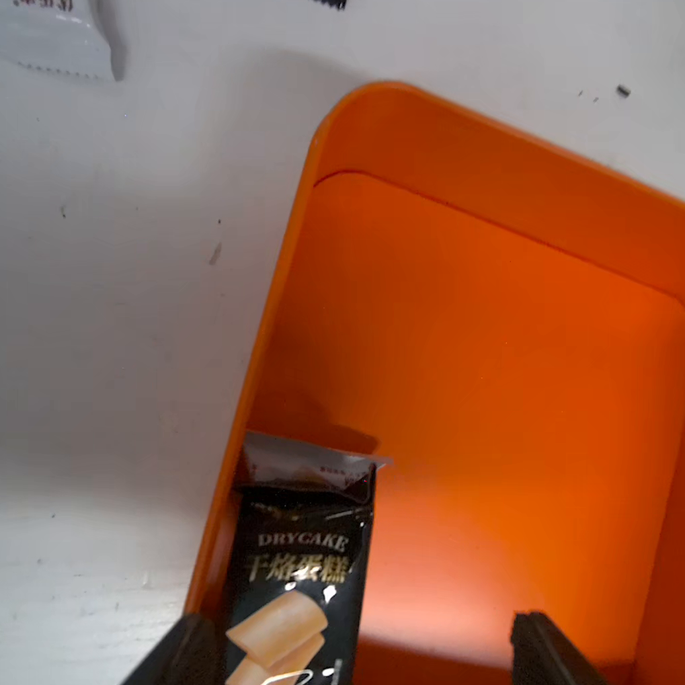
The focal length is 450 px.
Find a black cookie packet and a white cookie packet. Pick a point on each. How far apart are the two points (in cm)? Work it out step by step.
Black cookie packet: pixel (298, 561), depth ≈ 13.5 cm
White cookie packet: pixel (29, 21), depth ≈ 14.2 cm
Gap across the image ≈ 17.8 cm
Depth gap = 14.2 - 13.5 = 0.7 cm
Straight-line distance = sqrt(gap across the image^2 + depth gap^2) = sqrt(17.8^2 + 0.7^2) = 17.8 cm
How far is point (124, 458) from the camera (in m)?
0.156
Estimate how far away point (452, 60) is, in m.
0.182
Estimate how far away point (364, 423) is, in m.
0.171
